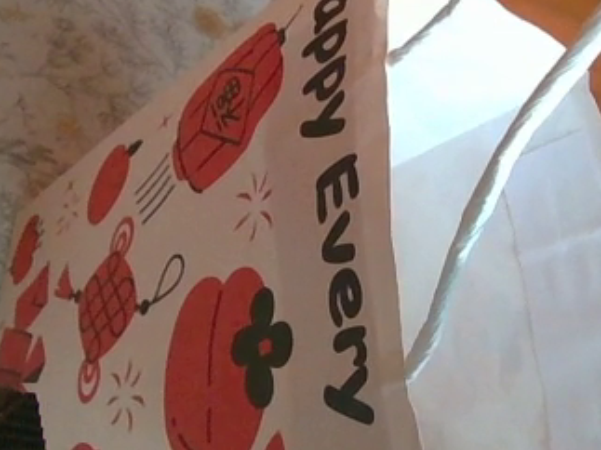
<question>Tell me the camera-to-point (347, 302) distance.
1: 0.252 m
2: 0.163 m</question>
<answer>2</answer>
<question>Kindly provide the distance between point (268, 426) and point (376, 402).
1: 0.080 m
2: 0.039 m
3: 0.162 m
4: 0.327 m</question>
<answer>2</answer>
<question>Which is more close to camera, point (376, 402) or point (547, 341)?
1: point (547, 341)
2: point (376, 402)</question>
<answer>2</answer>
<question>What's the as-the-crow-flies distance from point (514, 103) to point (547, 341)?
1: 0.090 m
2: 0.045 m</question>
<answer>1</answer>
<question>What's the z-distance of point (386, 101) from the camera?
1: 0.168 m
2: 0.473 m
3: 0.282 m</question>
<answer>1</answer>
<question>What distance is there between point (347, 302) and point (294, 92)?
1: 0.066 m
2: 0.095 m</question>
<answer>1</answer>
